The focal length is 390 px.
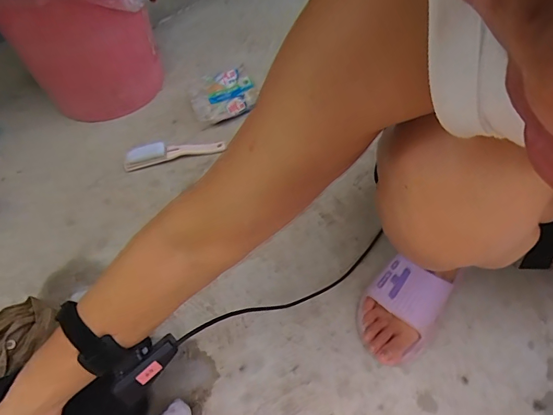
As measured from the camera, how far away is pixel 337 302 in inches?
24.78

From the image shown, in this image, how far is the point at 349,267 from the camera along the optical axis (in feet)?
2.177

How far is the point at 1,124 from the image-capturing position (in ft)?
3.029

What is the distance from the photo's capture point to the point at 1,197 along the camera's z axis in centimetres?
79.8

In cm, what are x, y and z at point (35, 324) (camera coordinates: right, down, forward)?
(-34.5, 16.8, 56.2)

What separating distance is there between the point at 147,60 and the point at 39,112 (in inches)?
11.44

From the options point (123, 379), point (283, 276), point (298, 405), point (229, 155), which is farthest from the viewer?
point (283, 276)

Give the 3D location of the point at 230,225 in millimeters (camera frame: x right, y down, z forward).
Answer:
(-34, 13, 289)

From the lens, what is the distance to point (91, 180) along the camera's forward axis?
0.829 metres

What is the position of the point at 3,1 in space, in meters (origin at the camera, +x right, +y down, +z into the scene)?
(-0.421, -0.318, 0.605)

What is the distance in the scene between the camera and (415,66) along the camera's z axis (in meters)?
0.197

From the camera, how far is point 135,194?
0.797m

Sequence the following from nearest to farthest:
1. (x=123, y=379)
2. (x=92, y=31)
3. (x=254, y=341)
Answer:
(x=123, y=379) → (x=254, y=341) → (x=92, y=31)

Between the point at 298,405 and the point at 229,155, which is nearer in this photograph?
the point at 229,155

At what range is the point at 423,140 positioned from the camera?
0.774ft

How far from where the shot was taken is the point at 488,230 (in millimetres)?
228

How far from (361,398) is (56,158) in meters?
0.766

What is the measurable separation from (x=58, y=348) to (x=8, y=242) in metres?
0.472

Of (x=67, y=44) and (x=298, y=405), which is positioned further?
(x=67, y=44)

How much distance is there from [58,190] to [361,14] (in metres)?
0.796

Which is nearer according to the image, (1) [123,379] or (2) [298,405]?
(1) [123,379]

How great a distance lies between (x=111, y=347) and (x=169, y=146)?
562 mm

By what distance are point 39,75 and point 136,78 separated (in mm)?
243
